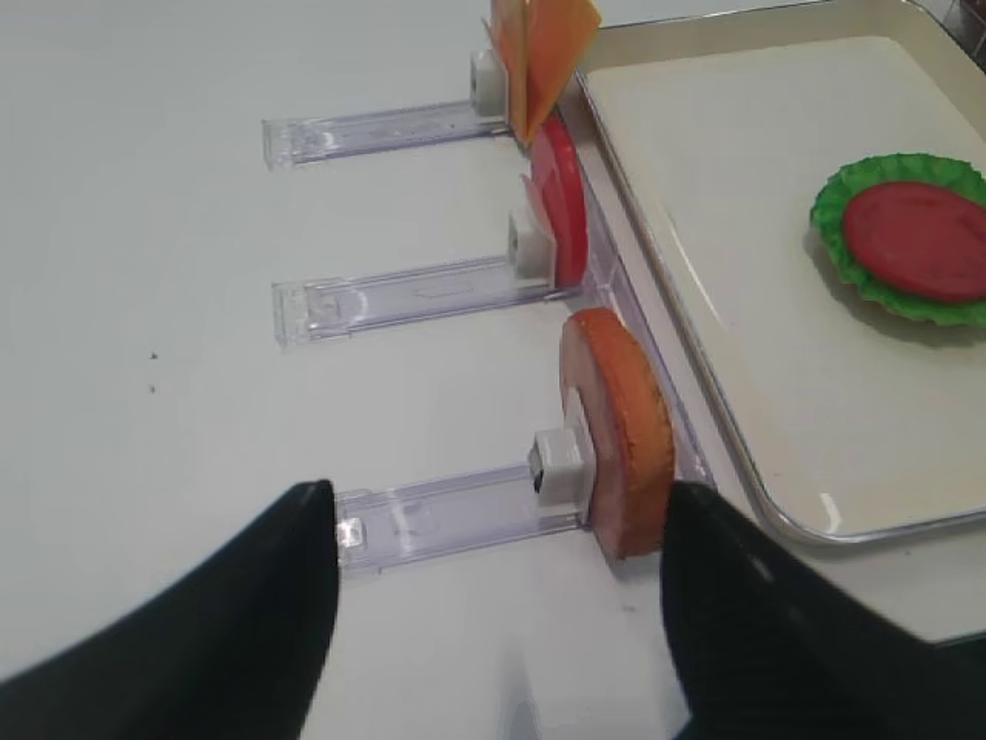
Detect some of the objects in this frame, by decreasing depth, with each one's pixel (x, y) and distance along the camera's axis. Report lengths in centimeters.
- orange toy cheese slice: [560, 31], 42.8 cm
- green toy lettuce: [960, 178], 42.1 cm
- red toy tomato slice: [928, 241], 38.3 cm
- white tray: [851, 420], 35.8 cm
- red toy tomato slice: [553, 158], 35.5 cm
- toy bread slice: [630, 430], 25.0 cm

